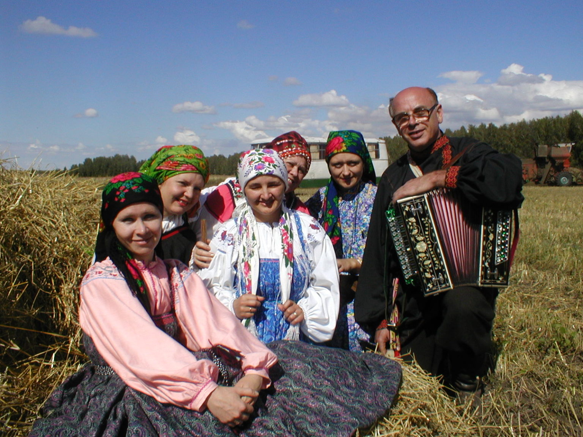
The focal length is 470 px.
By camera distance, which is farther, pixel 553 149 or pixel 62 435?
pixel 553 149

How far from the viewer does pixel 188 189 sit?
11.3ft

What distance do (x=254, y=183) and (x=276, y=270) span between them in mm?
611

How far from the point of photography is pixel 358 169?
400 centimetres

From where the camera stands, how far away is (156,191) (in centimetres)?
261

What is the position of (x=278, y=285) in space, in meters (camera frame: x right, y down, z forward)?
(-0.09, 0.45, 3.18)

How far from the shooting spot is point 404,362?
3.43 meters

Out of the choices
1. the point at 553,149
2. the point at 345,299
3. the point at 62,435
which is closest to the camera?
the point at 62,435

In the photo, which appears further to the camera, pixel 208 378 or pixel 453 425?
pixel 453 425

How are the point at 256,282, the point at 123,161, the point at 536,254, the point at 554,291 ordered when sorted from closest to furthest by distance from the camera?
the point at 256,282
the point at 554,291
the point at 536,254
the point at 123,161

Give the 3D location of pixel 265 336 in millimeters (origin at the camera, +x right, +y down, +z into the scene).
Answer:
(-170, 784, 3121)

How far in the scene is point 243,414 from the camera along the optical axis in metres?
2.13

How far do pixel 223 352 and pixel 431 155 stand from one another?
212 centimetres

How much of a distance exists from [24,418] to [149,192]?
1.55 metres

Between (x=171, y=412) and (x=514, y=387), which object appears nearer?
(x=171, y=412)

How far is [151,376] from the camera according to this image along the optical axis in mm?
2139

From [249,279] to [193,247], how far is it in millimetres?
682

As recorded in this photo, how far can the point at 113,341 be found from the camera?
2.24 metres

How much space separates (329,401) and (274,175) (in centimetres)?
146

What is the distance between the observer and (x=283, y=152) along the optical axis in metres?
3.97

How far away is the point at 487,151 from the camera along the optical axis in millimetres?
3279

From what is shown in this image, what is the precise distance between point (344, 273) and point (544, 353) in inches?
67.9

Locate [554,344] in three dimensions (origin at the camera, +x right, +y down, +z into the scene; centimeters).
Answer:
(215, 103, 384)
